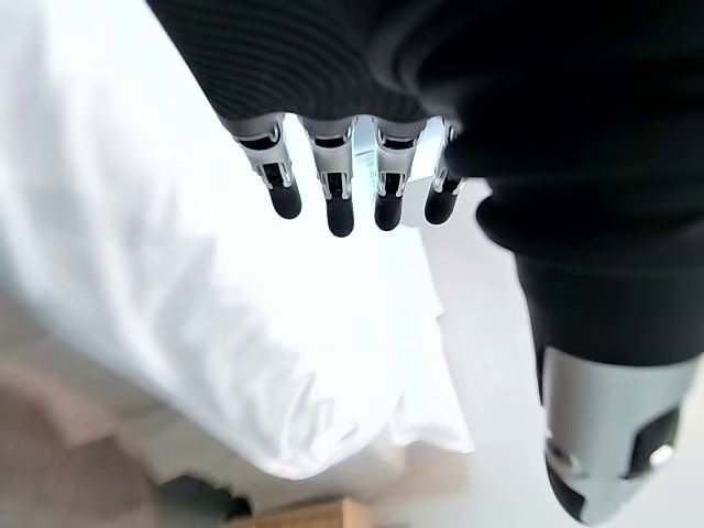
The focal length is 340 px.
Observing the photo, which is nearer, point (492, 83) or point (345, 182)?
point (492, 83)

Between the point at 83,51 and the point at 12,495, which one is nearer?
the point at 83,51

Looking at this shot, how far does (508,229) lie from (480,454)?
97.5 cm

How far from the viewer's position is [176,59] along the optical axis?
15.5 centimetres

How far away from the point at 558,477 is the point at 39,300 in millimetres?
167

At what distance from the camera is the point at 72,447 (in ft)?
0.600

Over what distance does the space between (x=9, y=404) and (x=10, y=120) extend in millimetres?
123

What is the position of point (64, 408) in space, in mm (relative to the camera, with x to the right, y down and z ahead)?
(-141, 59, 164)

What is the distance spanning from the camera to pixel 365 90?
69 mm

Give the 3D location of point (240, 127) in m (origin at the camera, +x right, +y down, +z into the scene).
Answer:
(-0.032, -0.043, 0.094)

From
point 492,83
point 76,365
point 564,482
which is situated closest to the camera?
point 492,83

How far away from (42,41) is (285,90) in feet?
0.323

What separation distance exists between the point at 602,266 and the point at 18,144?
0.531 ft

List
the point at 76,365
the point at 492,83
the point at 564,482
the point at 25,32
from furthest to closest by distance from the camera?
the point at 76,365
the point at 25,32
the point at 564,482
the point at 492,83

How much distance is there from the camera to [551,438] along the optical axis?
0.219ft

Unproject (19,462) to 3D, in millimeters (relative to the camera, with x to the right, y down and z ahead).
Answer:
(-178, 94, 178)

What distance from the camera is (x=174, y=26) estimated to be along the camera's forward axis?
0.062m

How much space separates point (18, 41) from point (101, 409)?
158 mm

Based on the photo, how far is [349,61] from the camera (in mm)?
61

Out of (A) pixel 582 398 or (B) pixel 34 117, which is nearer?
(A) pixel 582 398

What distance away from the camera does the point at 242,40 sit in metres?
0.061

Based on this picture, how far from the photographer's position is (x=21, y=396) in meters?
0.150

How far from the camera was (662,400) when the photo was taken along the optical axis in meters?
0.049
